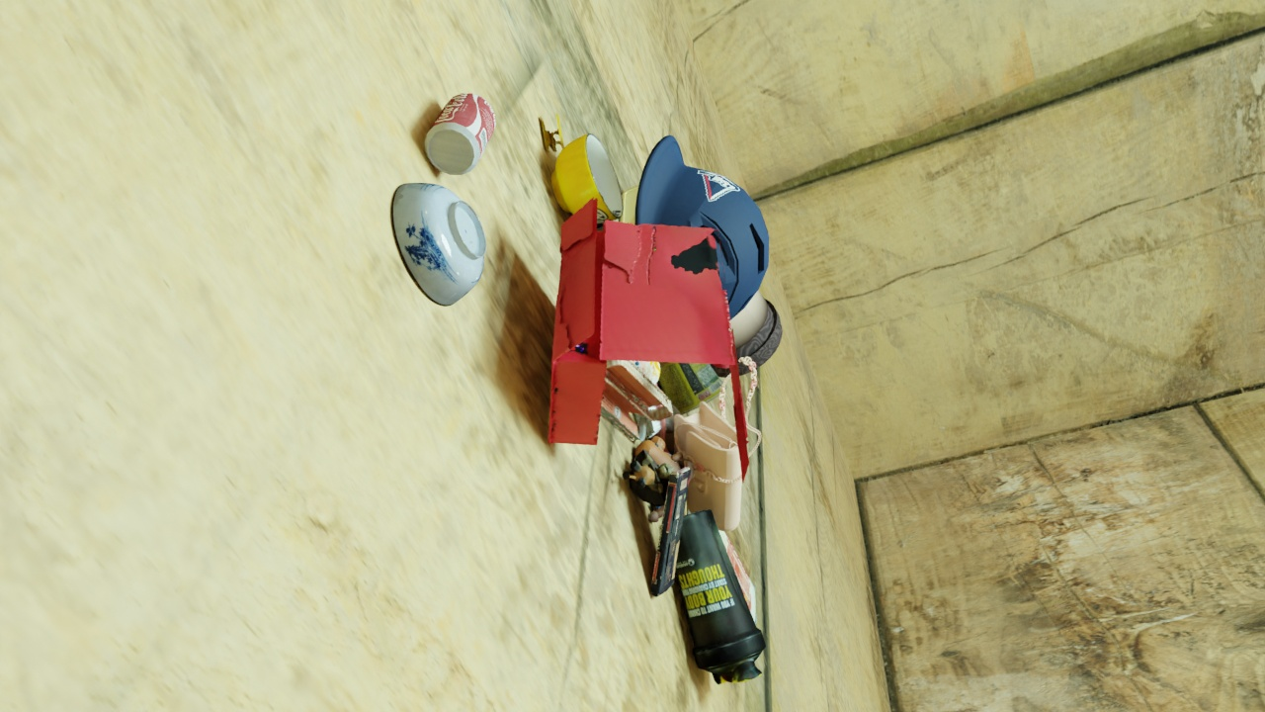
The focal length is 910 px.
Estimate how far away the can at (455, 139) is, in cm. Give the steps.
Edges: (481, 96), (440, 171)
Real size across the view ≈ 8.4 cm
Size in the image = √((481 − 440)² + (171 − 96)²) = 85 px
Distance from the camera = focal length × real size / size in the image = 910 × 8.4 / 85 = 89.9 cm
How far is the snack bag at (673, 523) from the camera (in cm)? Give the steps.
Edges: (682, 468), (660, 595)
Real size across the view ≈ 16.1 cm
Size in the image = √((682 − 660)² + (595 − 468)²) = 129 px
Distance from the camera = focal length × real size / size in the image = 910 × 16.1 / 129 = 113.6 cm
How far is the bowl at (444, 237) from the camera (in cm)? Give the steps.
Edges: (439, 184), (440, 305)
Real size across the view ≈ 10.8 cm
Size in the image = √((440 − 439)² + (305 − 184)²) = 121 px
Distance from the camera = focal length × real size / size in the image = 910 × 10.8 / 121 = 81.2 cm
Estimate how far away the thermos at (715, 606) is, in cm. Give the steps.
Edges: (686, 515), (741, 681)
Real size across the view ≈ 23.2 cm
Size in the image = √((741 − 686)² + (681 − 515)²) = 175 px
Distance from the camera = focal length × real size / size in the image = 910 × 23.2 / 175 = 120.6 cm
